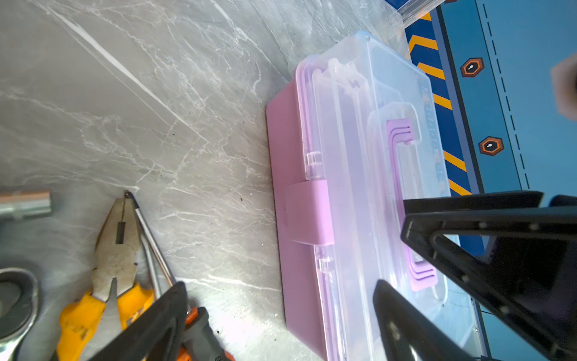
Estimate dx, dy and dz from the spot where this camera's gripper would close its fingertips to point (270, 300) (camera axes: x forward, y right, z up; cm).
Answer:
(11.9, -1.1, -7.0)

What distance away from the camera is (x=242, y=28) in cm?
24.2

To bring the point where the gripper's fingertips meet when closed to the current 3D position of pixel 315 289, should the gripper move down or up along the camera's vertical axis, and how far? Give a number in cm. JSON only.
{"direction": "down", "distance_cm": 3.3}

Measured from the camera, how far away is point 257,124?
23.4 cm

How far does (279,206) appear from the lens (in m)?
0.219

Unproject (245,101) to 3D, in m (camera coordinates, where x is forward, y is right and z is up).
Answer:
(0.230, -0.041, 0.080)

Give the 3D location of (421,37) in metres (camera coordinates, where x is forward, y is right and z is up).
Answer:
(0.605, 0.421, 0.391)

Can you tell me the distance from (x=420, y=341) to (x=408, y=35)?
0.809 meters

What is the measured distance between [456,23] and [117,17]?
0.759m

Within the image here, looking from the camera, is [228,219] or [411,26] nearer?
[228,219]

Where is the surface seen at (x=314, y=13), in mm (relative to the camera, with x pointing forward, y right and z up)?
(332, 54, 250)

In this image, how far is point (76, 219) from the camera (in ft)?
0.452

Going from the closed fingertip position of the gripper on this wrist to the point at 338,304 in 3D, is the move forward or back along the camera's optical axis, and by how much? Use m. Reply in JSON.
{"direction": "forward", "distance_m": 0.056}

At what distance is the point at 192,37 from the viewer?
0.205 m

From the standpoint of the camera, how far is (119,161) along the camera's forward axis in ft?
0.513

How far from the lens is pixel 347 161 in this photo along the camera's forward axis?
154 millimetres

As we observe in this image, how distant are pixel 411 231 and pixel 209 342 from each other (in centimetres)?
16.2

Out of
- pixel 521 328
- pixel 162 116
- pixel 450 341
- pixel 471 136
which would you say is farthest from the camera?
pixel 471 136

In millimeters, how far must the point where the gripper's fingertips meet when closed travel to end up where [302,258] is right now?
87

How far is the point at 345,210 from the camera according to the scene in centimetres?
15.2

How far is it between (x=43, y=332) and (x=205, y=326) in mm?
94

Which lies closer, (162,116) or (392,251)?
(392,251)

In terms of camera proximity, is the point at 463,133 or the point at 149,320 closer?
the point at 149,320

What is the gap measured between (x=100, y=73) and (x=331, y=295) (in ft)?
0.784

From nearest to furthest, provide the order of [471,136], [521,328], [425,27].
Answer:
[521,328] → [471,136] → [425,27]

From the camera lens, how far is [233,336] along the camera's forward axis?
0.610 feet

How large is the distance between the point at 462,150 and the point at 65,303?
789 millimetres
